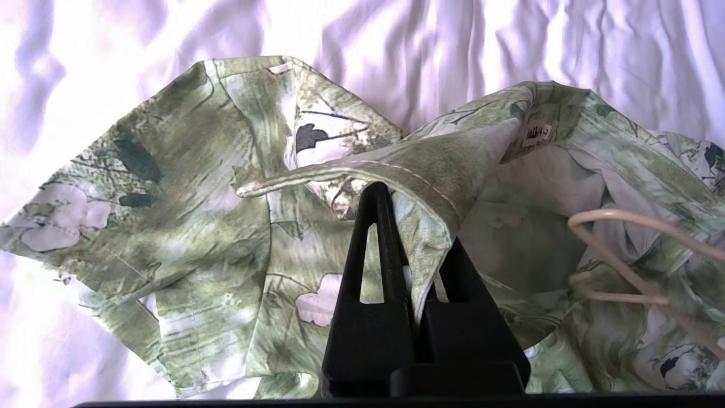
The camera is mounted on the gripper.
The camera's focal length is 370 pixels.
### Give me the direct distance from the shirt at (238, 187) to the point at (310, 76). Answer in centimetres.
~8.9 cm

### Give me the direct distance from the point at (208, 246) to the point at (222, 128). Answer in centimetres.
~8.0 cm

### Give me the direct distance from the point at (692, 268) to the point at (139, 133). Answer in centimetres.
~48.6 cm

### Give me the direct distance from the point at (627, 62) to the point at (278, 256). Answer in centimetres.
~36.9 cm

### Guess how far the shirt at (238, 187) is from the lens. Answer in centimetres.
~24.8 cm

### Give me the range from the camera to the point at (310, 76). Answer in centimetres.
~24.8 cm

